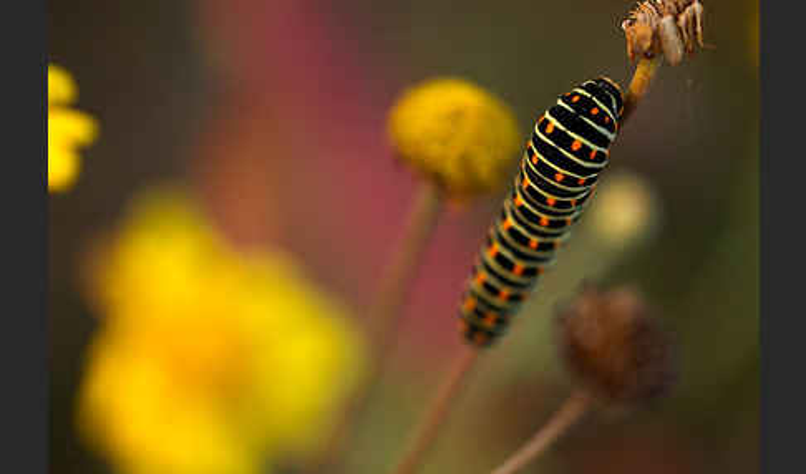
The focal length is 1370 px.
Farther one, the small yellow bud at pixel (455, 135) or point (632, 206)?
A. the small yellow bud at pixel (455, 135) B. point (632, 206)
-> B
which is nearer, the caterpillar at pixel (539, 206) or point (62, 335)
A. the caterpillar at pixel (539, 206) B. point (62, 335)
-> A
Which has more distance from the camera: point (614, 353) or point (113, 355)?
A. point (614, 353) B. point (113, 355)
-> B
